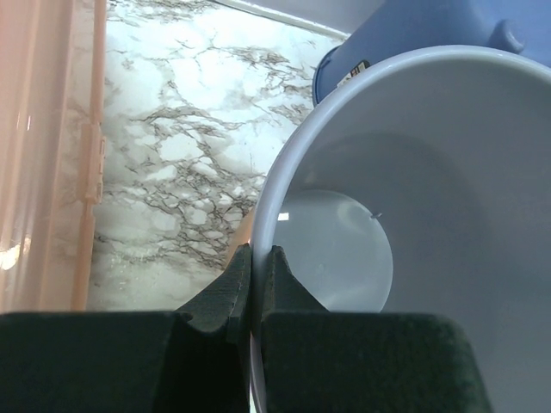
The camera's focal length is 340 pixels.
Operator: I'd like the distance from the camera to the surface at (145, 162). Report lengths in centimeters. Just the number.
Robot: 43.9
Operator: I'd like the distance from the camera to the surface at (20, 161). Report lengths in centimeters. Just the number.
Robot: 20.3
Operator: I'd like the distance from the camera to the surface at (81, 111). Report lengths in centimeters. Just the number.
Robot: 28.7
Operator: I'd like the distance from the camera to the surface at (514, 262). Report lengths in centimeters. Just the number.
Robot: 25.9
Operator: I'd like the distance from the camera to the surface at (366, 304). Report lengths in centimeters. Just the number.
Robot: 30.1
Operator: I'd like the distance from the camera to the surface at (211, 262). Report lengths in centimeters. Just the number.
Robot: 44.7
